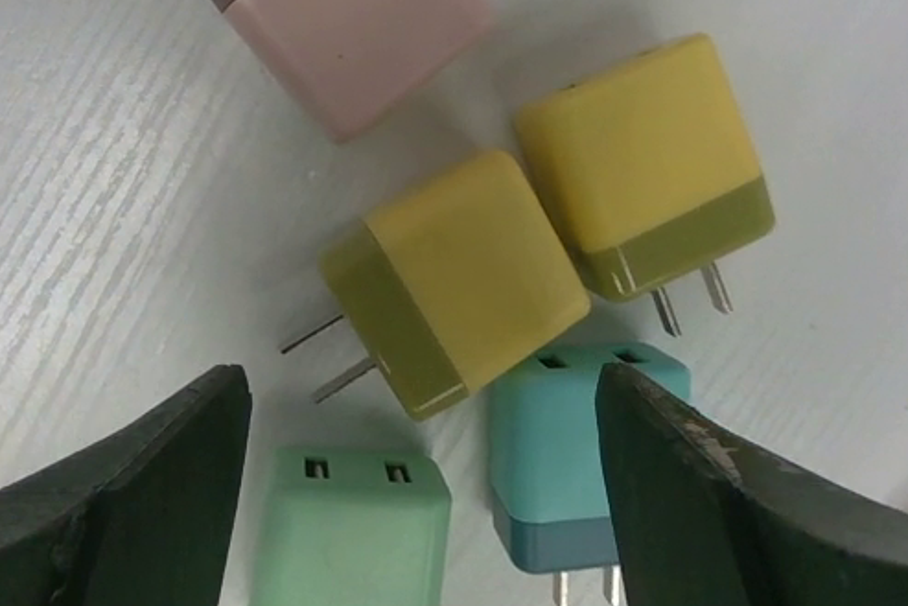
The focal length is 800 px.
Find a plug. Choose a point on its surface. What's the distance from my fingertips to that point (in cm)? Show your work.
Where the fingertips would meet: pixel (422, 382), depth ≈ 14.9 cm
Plug: pixel (547, 472), depth ≈ 16.9 cm
Ahead = object depth − fingertip depth = 16.9 − 14.9 = 2.0 cm
Right of the fingertips ≈ 2.6 cm
Down from the fingertips ≈ 2.2 cm
Total distance = √(ahead² + right² + down²) = √(2.0² + 2.6² + 2.2²) = 3.9 cm
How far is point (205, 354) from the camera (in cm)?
17.7
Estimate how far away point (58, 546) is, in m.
0.07
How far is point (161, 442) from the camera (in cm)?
10.3
